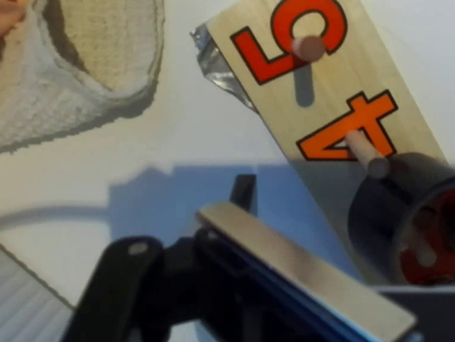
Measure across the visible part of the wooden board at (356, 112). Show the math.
Actual span ≈ 5.3 cm
Edges: (286, 156), (404, 83)
Apparent span = √((404 − 286)² + (156 − 83)²) = 139 px
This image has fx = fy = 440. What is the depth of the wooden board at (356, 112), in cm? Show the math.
Distance = focal length × actual span ÷ apparent span = 440 × 5.3 ÷ 139 = 16.8 cm
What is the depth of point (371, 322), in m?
0.072
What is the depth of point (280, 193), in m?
0.188
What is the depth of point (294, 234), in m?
0.192
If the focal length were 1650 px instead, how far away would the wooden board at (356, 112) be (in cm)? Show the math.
Distance = focal length × actual span ÷ apparent span = 1650 × 5.3 ÷ 139 = 62.9 cm
